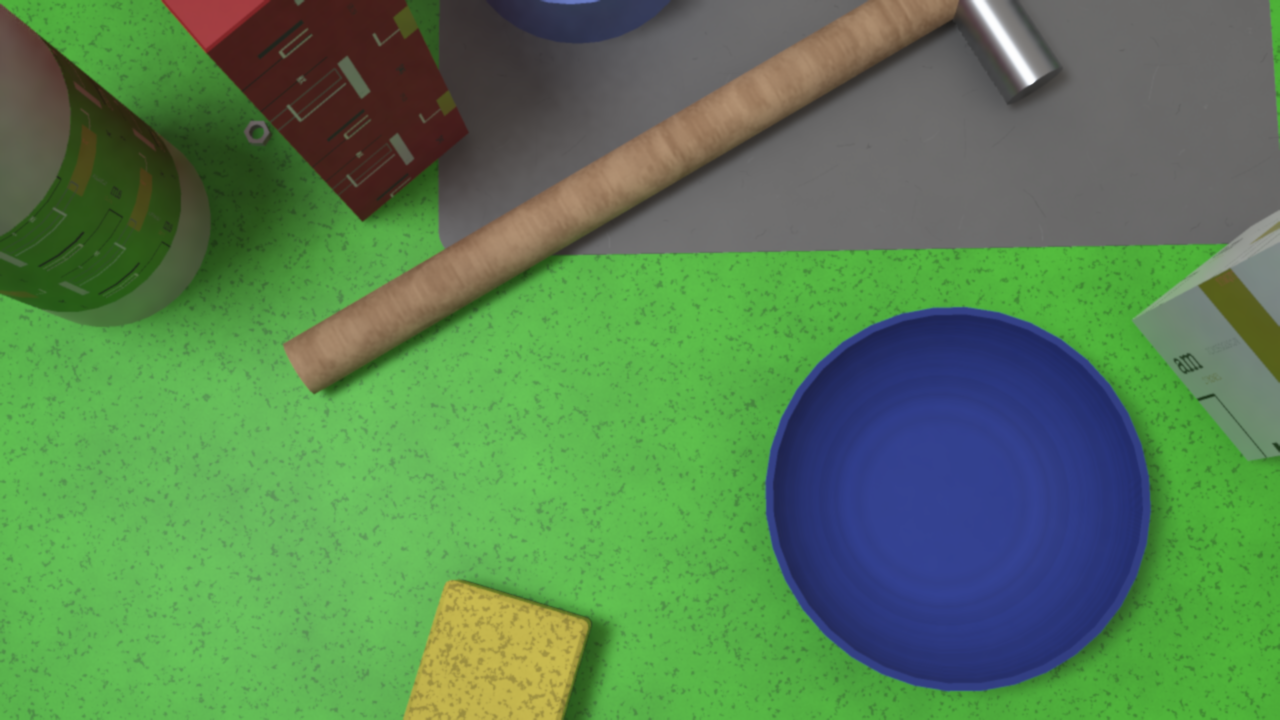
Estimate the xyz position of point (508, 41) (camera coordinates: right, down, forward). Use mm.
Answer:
(-57, -138, 669)

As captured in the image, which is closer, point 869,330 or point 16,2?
point 869,330

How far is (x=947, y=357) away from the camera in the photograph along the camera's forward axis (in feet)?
2.074

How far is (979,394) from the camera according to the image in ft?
2.094

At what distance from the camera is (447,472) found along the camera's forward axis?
64.7 cm

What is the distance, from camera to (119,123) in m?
0.562

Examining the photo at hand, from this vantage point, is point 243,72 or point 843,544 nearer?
point 243,72

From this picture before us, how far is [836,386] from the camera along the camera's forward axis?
2.052 feet

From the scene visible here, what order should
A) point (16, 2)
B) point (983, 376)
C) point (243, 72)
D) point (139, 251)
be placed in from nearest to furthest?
point (243, 72) < point (139, 251) < point (983, 376) < point (16, 2)

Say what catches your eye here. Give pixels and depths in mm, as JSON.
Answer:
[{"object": "nut", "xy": [251, 129], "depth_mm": 665}]

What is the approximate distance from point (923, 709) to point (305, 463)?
275mm

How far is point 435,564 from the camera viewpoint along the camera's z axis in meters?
0.642

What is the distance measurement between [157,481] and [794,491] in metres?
0.266

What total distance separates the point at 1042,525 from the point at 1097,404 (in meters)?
0.056

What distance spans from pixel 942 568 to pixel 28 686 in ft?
1.245

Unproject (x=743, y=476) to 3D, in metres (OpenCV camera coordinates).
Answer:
(0.043, 0.048, 0.644)

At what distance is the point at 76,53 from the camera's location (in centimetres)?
67.4

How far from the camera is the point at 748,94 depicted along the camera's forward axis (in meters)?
0.638
